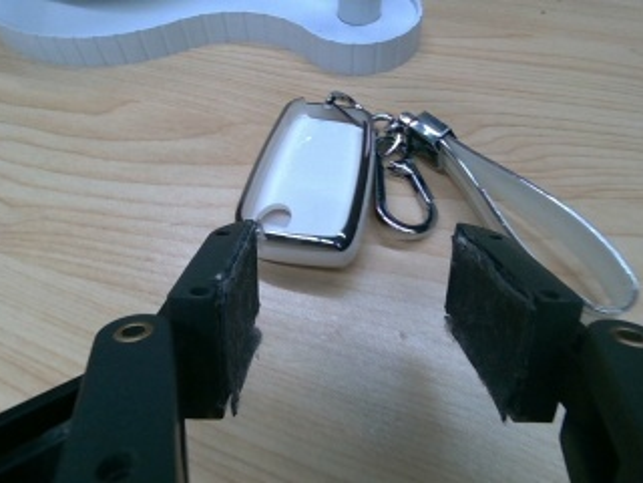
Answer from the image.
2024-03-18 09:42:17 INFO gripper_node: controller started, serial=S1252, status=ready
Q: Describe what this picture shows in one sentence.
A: A black two-fingered gripper is open in front of a white and silver key fob case with a clip and strap, lying on a light wood-grain surface with a pale curved object behind it.
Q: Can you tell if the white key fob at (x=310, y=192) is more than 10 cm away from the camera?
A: Yes.
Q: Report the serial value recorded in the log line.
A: S1252
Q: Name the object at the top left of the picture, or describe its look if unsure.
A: It is a pale bluish-white object with a wavy, curved edge.
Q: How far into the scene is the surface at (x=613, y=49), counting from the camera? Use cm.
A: Approximately 20.2 cm.
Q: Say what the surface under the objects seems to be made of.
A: Light wood or wood laminate
